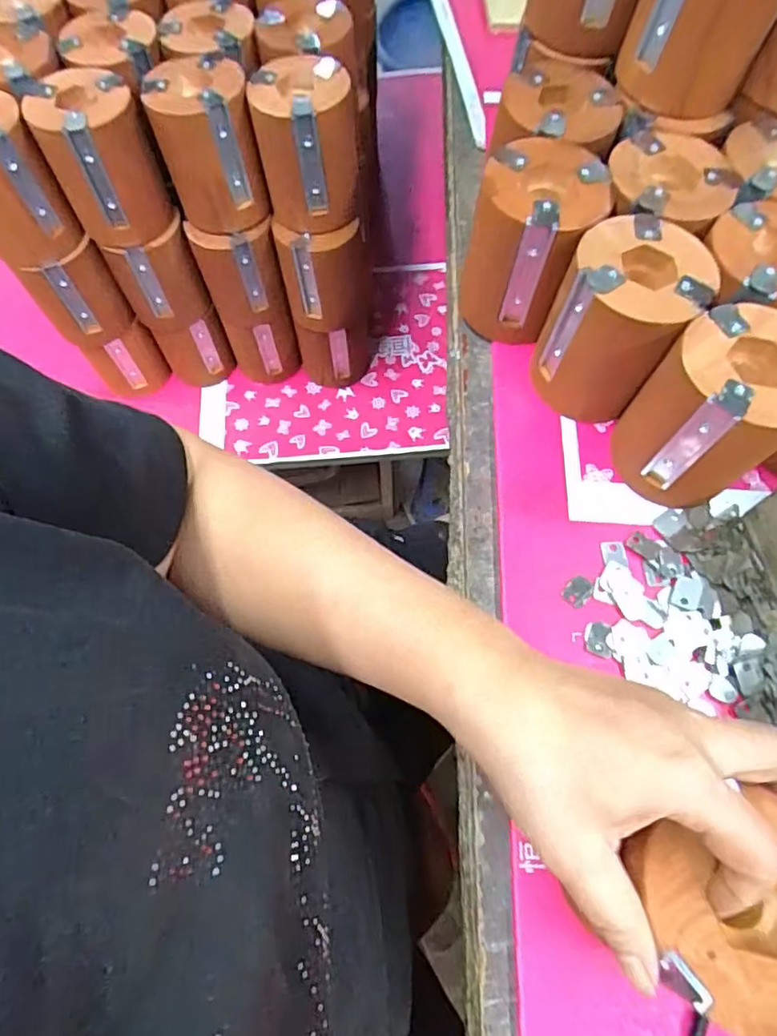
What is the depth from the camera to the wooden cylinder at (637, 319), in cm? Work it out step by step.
Edge pixels: (681, 228), (541, 398)
True size across the line of sight: about 14.2 cm
Size in the image = sqrt((681 - 541)^2 + (398 - 228)^2) = 220 px
Focal length: about 580 px
Depth = focal length * true size / size in the image = 580 * 14.2 / 220 = 37.4 cm
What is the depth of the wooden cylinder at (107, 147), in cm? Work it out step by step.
Edge pixels: (56, 72), (150, 243)
True size across the line of sight: about 16.2 cm
Size in the image = sqrt((150 - 56)^2 + (243 - 72)^2) = 195 px
Depth = focal length * true size / size in the image = 580 * 16.2 / 195 = 48.2 cm
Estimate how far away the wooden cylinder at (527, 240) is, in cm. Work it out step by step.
Edge pixels: (558, 140), (508, 344)
True size across the line of sight: about 14.3 cm
Size in the image = sqrt((558 - 508)^2 + (344 - 140)^2) = 210 px
Depth = focal length * true size / size in the image = 580 * 14.3 / 210 = 39.5 cm
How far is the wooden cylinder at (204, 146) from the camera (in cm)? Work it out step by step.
Edge pixels: (187, 57), (221, 234)
True size across the line of sight: about 15.2 cm
Size in the image = sqrt((221 - 187)^2 + (234 - 57)^2) = 180 px
Depth = focal length * true size / size in the image = 580 * 15.2 / 180 = 49.0 cm
